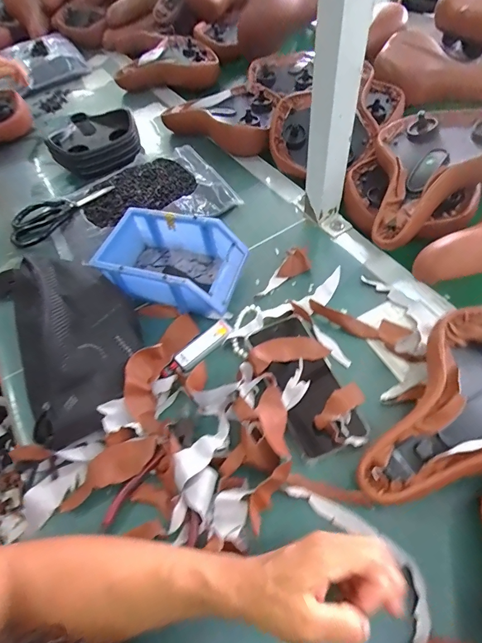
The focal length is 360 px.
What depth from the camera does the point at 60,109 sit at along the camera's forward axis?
987 millimetres

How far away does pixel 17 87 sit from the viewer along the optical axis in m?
1.05

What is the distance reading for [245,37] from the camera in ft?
3.15

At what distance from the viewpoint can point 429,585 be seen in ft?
1.09

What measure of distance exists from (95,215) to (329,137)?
39.4 centimetres

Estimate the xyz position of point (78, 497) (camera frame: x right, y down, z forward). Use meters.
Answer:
(-0.166, 0.179, 0.371)

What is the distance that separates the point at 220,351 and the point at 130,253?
0.21 metres

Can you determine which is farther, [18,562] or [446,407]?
[446,407]

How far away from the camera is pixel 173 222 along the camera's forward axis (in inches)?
20.39

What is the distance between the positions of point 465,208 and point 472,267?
175mm

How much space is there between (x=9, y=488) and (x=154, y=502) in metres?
0.80

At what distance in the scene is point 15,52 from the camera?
3.878 feet

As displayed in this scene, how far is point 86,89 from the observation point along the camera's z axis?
112.1cm

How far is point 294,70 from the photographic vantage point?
846mm

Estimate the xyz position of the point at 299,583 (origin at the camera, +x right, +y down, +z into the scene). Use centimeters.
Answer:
(4.2, 18.9, 26.2)

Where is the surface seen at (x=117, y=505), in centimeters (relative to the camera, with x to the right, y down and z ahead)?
(-12.3, 18.4, 36.4)

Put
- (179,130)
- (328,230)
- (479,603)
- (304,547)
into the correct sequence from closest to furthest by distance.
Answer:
(304,547) < (479,603) < (328,230) < (179,130)

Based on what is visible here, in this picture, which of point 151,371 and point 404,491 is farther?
point 151,371

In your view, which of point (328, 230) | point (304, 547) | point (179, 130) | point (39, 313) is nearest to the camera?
point (304, 547)

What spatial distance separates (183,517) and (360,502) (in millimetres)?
170

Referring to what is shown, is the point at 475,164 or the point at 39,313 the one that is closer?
the point at 39,313

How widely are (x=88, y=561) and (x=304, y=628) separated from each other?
17.7 cm

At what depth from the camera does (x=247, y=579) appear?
0.27 meters
